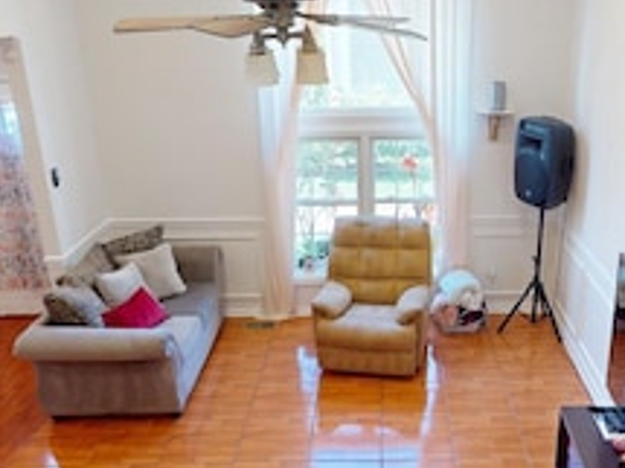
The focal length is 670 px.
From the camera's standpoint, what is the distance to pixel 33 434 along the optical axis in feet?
14.0

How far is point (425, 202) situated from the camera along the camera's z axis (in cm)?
530

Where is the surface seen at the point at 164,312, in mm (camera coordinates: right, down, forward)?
(-945, 544, 4708)

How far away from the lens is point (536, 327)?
16.4 ft

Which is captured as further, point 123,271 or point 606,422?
point 123,271

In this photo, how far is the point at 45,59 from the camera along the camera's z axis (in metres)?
4.62

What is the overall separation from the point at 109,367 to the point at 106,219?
1.58m

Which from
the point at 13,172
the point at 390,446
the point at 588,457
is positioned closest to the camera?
the point at 588,457

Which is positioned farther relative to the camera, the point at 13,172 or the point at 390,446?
the point at 13,172

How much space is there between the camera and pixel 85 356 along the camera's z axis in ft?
13.3

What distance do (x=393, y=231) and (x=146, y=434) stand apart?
217cm

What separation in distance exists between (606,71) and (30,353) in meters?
3.79

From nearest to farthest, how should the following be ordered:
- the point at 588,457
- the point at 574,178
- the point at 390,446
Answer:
1. the point at 588,457
2. the point at 390,446
3. the point at 574,178

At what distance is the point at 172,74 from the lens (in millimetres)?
5117

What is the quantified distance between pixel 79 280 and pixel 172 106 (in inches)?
56.8

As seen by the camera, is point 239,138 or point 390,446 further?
point 239,138

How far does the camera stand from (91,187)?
205 inches

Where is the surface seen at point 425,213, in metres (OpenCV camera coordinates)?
(0.95, -0.15, 5.31)

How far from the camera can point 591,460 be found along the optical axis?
278cm

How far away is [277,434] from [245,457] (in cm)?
26

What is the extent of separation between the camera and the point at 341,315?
4660 millimetres

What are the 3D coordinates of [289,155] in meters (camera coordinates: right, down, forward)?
(-0.12, -0.58, 5.18)

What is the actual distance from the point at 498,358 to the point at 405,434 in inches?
43.3
